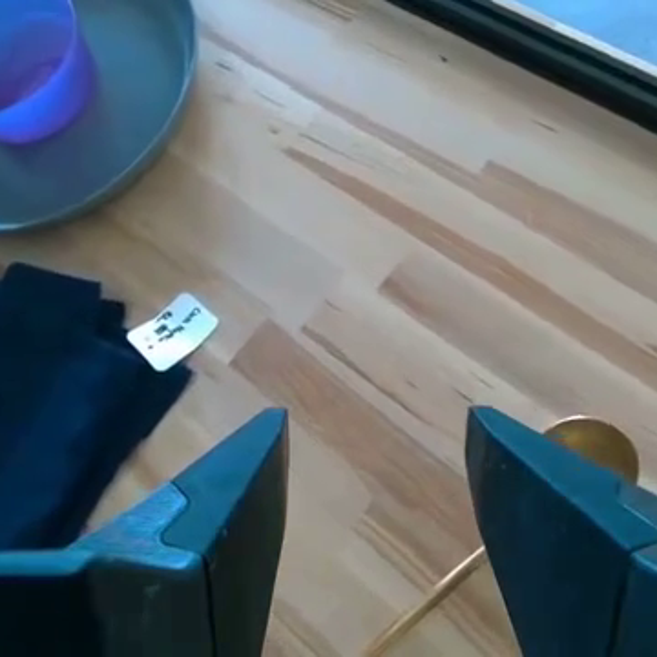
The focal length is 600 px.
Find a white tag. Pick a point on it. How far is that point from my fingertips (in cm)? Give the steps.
Where the fingertips would meet: pixel (384, 432), depth: about 10.9 cm
White tag: pixel (168, 333), depth: about 37.7 cm
Forward = object depth - fingertip depth = 37.7 - 10.9 = 26.8 cm
Right of the fingertips: about -11.1 cm
Down from the fingertips: about -1.7 cm
Total distance = sqrt(forward^2 + right^2 + down^2) = sqrt(26.8^2 + (-11.1)^2 + (-1.7)^2) = 29.1 cm
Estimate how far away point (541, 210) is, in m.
0.368
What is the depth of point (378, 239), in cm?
37.7
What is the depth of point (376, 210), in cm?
38.4
